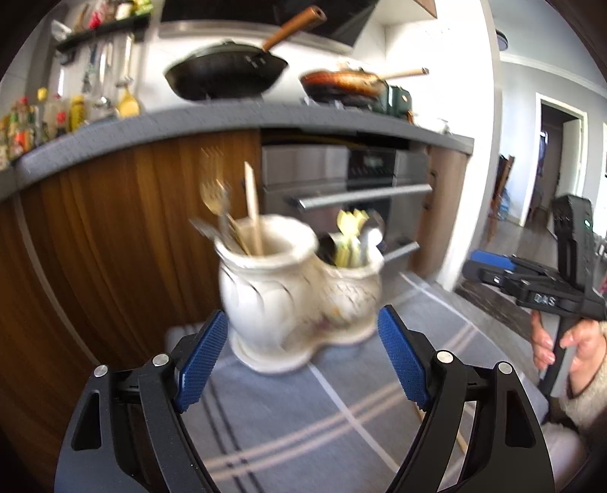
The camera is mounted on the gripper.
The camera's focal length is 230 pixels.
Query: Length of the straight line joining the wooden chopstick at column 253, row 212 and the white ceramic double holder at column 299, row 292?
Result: Close to 3.5 inches.
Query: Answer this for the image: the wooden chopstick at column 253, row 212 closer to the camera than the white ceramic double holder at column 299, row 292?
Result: nope
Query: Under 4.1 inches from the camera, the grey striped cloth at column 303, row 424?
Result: nope
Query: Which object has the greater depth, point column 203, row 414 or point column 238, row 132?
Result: That's point column 238, row 132.
